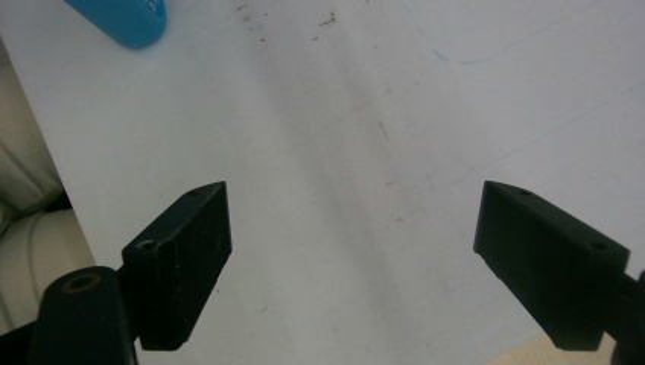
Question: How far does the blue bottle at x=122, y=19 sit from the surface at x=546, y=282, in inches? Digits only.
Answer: 10.7

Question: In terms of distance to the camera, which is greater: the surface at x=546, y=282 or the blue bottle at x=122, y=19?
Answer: blue bottle at x=122, y=19

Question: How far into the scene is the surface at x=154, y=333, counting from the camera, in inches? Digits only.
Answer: 2.8

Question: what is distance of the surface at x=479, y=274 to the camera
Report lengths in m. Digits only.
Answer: 0.235

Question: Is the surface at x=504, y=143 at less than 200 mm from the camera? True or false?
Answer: False

